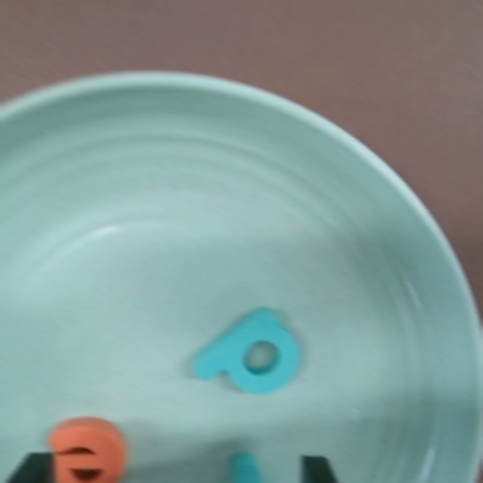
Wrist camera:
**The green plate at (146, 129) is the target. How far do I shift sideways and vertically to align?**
1.0 cm to the left; 10.6 cm up

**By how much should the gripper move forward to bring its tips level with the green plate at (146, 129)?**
around 1.0 cm

